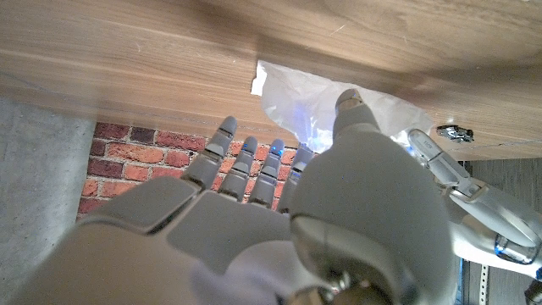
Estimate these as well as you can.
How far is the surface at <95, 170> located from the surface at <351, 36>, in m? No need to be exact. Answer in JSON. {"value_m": 0.93}
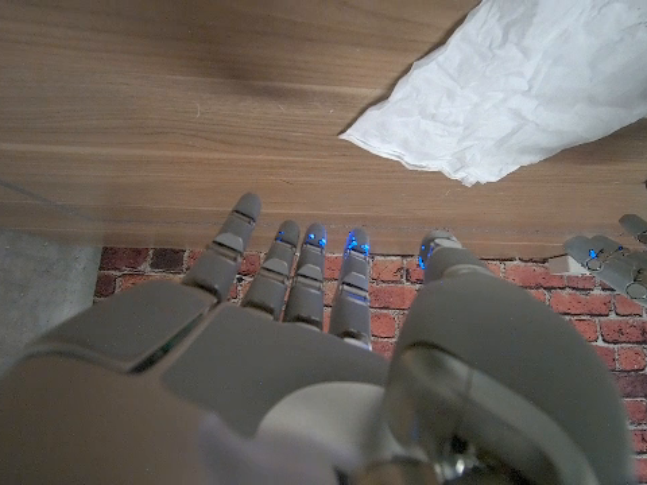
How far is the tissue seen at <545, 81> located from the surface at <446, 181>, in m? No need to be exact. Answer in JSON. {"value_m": 0.16}
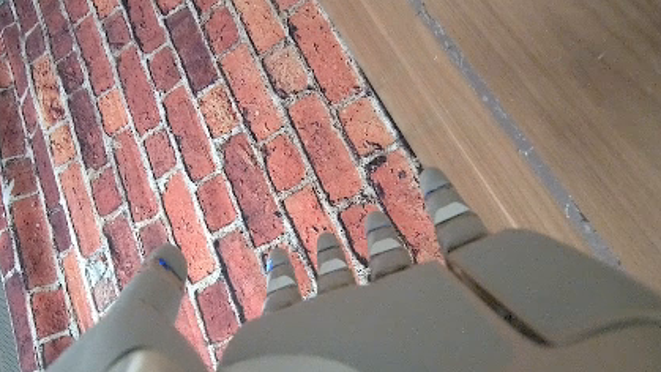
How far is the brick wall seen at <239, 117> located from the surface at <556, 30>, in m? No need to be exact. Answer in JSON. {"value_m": 0.50}
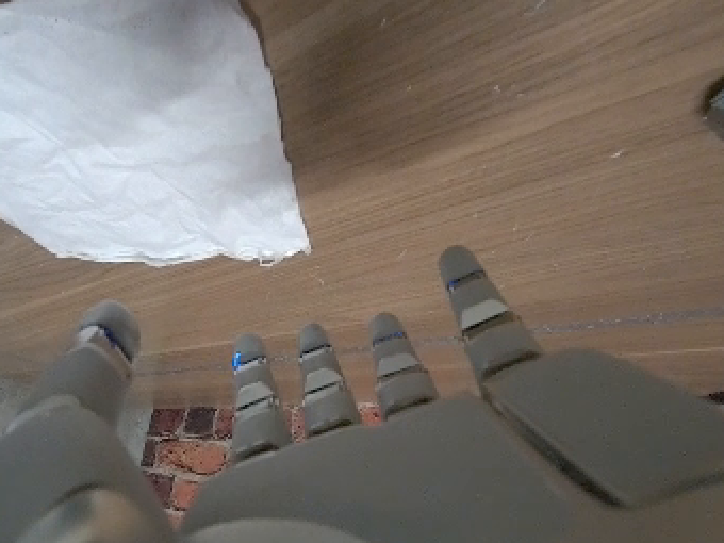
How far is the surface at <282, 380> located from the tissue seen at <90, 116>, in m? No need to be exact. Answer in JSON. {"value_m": 0.52}
